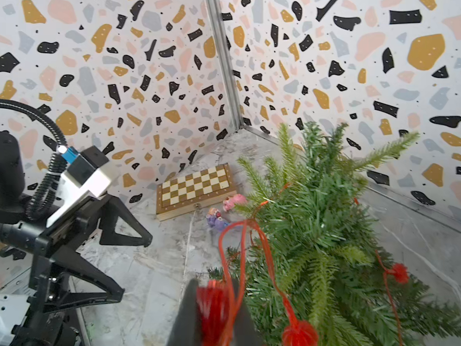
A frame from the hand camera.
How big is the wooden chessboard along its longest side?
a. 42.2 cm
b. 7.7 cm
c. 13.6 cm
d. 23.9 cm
d
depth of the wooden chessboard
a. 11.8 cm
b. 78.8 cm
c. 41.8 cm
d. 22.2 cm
b
